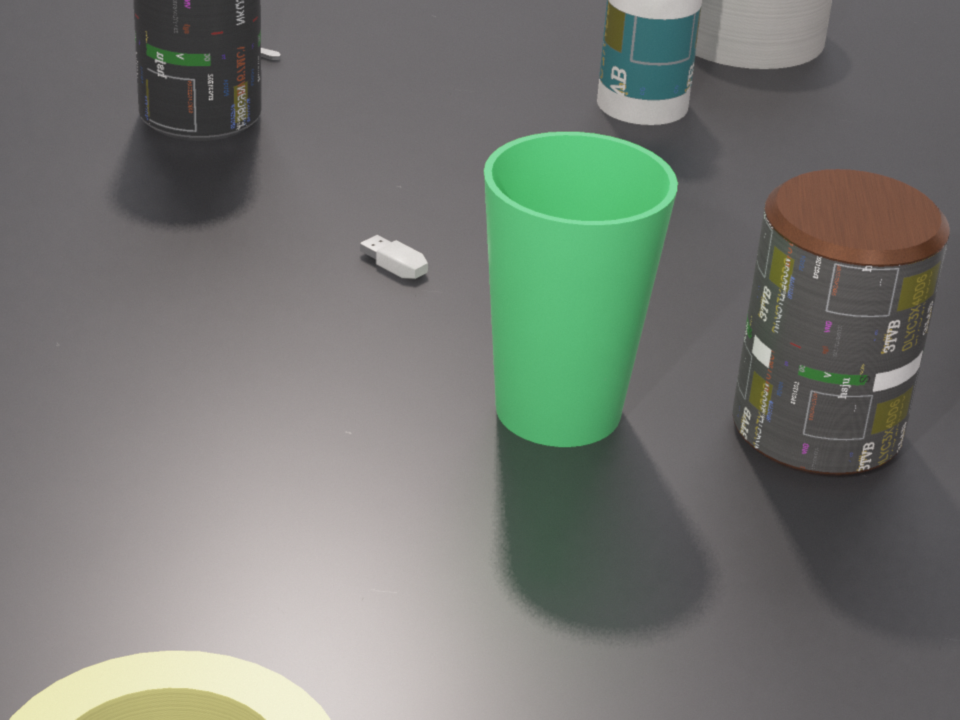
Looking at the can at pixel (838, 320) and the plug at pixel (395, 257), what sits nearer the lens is the can.
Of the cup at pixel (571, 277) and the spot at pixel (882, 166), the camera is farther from the spot at pixel (882, 166).
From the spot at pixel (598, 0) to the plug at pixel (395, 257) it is 35.9 cm.
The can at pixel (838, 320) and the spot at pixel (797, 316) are 1.7 cm apart.
